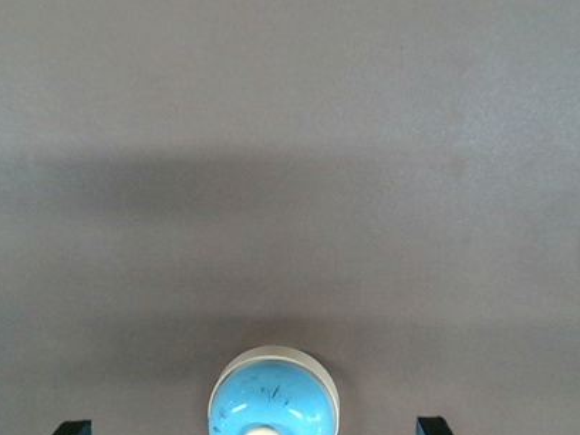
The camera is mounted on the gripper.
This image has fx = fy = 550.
<question>what is distance of the bell seen at (270, 420) to the camera
Report lengths in millimeters. Leave out the unit.</question>
<answer>236</answer>
<question>Report the depth value at the spot at pixel (391, 431). Report lengths in millimeters. Leave out the unit.</question>
<answer>271</answer>
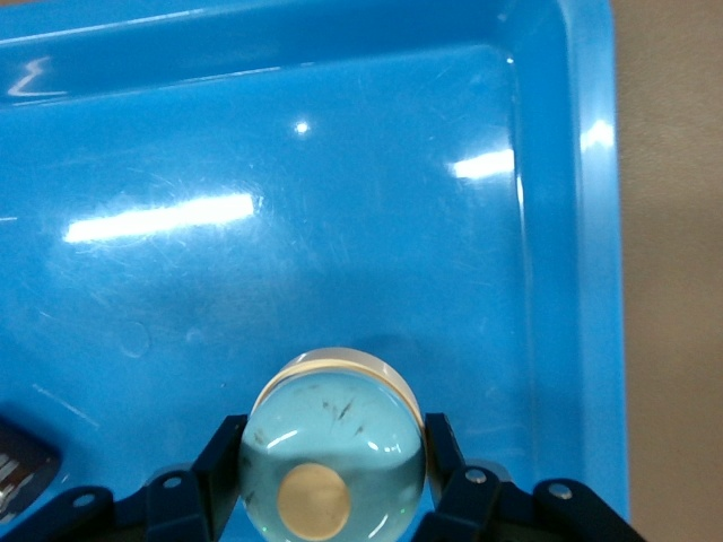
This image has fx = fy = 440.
<question>what is distance of the spot at pixel (104, 40) to the camera
Report lengths in millimeters. Leave out the unit.</question>
<answer>159</answer>
<question>Report the depth value at the tray seen at (564, 226). Report lengths in millimeters. Leave out the unit.</question>
<answer>149</answer>
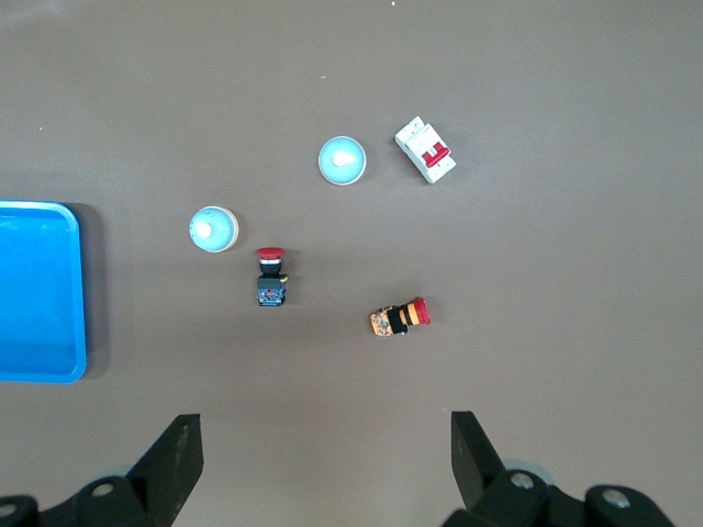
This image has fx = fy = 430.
<question>what is distance of the tray seen at (38, 290) to the camera
Report lengths in millimeters. Leave out the unit.</question>
<answer>623</answer>
<question>Report the depth value at the spot at pixel (194, 493). Report lengths in millimeters. Leave out the unit.</question>
<answer>660</answer>
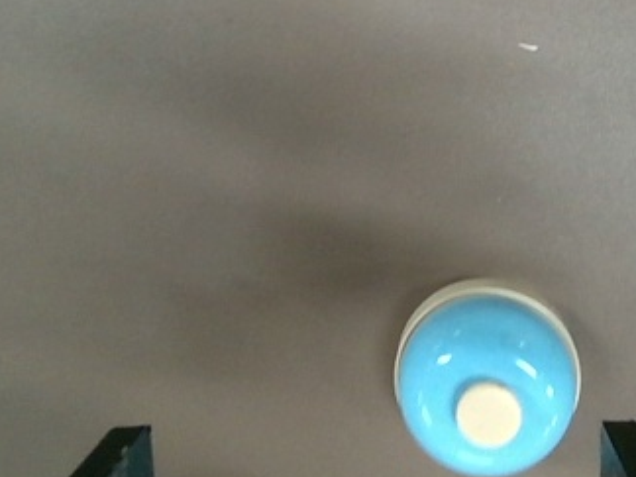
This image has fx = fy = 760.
<question>what is distance of the spot at pixel (163, 199) to the camera
Report lengths in millimeters. Leave out the unit.</question>
<answer>282</answer>
<question>Report the depth value at the spot at pixel (285, 53). Report lengths in millimeters. Leave out the unit.</question>
<answer>263</answer>
